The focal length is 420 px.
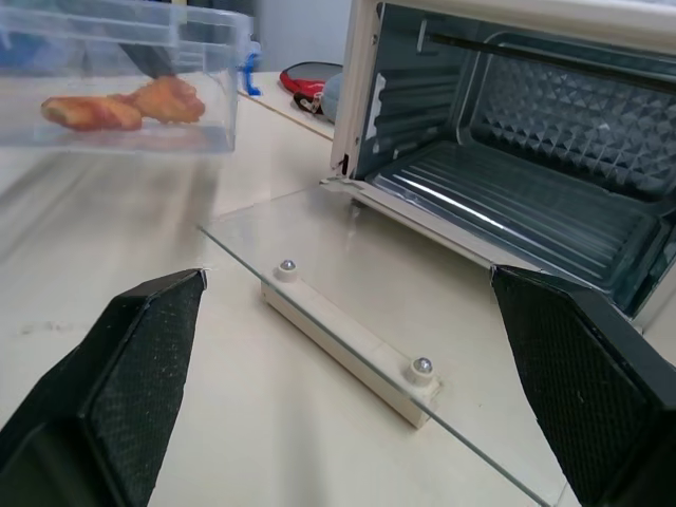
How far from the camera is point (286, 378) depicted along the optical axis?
0.244 m

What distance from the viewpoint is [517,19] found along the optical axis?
240 mm

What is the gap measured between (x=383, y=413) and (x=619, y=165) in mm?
338

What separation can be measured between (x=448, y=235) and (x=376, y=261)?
67 millimetres

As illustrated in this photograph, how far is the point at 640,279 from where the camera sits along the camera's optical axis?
30.2 centimetres

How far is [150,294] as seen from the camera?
7.6cm

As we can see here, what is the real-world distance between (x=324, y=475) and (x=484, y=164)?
1.116ft

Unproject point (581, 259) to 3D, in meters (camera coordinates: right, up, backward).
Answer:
(0.186, -0.005, -0.308)

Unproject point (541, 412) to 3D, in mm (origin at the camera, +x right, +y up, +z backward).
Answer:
(40, -31, -79)

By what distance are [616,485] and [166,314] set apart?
0.261ft

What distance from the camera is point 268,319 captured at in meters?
0.277

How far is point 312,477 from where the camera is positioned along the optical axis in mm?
197

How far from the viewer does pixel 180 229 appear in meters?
0.340

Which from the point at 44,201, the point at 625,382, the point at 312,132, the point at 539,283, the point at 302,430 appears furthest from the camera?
the point at 312,132

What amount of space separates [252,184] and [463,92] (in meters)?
0.246

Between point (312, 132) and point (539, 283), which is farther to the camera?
point (312, 132)

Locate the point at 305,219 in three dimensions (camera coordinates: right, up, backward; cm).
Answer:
(-2.4, 3.1, -38.4)

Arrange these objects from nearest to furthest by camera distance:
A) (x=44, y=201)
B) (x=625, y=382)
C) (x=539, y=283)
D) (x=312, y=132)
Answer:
(x=625, y=382)
(x=539, y=283)
(x=44, y=201)
(x=312, y=132)

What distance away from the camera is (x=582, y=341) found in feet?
0.221

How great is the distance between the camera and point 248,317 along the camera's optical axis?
278mm

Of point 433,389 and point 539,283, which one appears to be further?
point 433,389

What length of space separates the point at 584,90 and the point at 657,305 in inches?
9.34

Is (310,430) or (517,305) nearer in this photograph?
(517,305)
